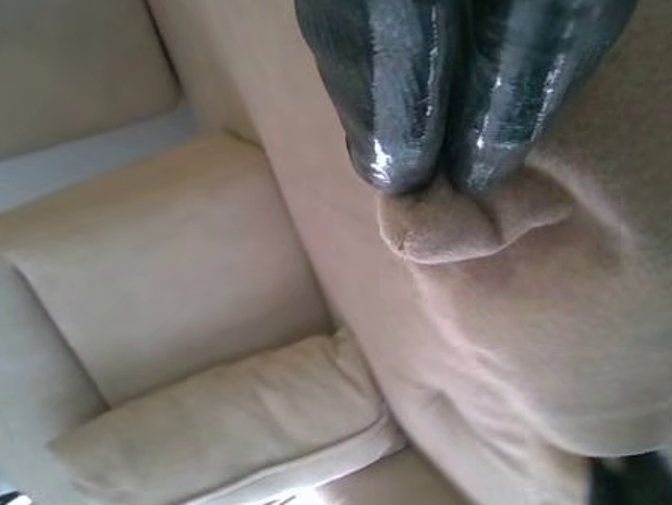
[request] Estimate depth: point (130, 413). I need it in millimetres.
[reply] 971
[request] What is the distance between the camera and point (523, 311), in millimetres?
[reply] 127
[request] Depth of point (439, 499) from the viewer, in millimetres?
[reply] 953
[request] I need to know: is point (148, 391) nearer the camera than point (439, 306) is?
[reply] No
[request] Now find how far point (139, 404) is from point (439, 499). I need it in millimetres.
[reply] 496
[request] how far is it point (199, 201) to point (148, 391)
I need it in millimetres.
[reply] 334
[request] Say the depth of point (199, 201). I need it in millimetres.
[reply] 888
